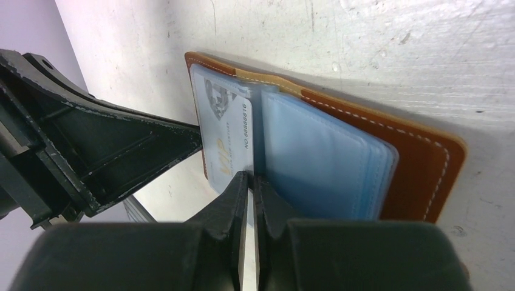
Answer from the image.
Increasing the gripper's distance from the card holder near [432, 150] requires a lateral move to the left.
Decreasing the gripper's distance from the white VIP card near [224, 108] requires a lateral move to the left.
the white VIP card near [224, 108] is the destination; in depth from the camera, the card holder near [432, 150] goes farther
